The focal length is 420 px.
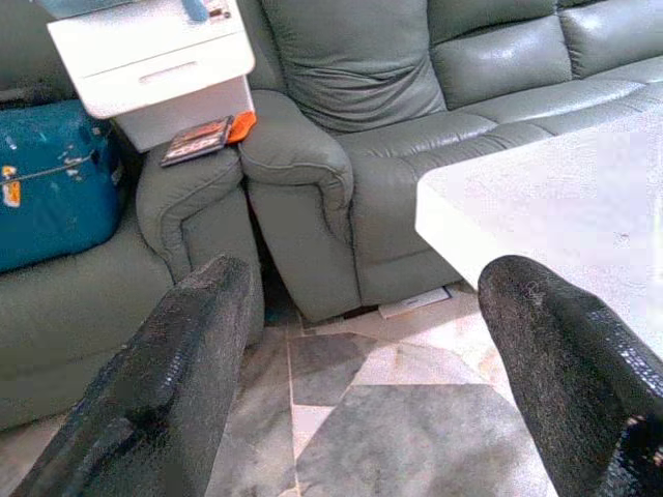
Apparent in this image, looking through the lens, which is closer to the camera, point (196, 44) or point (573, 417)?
point (573, 417)

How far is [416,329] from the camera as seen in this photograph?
111.8cm

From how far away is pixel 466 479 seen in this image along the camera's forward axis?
2.592 feet

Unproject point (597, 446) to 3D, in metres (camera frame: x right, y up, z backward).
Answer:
(0.039, -0.030, -0.062)

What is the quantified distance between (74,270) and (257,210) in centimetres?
38.8

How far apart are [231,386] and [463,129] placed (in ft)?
3.829

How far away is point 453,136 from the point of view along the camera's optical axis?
111.8cm

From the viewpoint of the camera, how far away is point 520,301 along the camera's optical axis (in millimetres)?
83

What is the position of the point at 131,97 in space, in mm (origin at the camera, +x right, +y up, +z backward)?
(-418, 306, -872)

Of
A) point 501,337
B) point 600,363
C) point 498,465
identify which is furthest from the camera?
point 498,465

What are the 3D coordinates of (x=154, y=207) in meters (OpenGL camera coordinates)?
(-0.348, 0.073, -0.824)

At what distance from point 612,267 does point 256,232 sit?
2.607 ft

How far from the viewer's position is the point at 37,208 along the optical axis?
79.8 centimetres

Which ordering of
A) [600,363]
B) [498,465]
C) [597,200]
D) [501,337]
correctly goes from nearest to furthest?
[600,363], [501,337], [597,200], [498,465]

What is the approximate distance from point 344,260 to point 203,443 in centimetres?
98.1

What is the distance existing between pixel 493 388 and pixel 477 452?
15.9cm

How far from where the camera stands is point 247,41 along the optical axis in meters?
0.883

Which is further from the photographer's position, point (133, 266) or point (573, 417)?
point (133, 266)

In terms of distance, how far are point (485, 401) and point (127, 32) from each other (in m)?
1.069

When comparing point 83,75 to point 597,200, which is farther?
point 83,75

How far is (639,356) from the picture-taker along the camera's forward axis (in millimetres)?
61

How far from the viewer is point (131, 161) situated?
1002 millimetres

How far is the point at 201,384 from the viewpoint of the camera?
66 millimetres
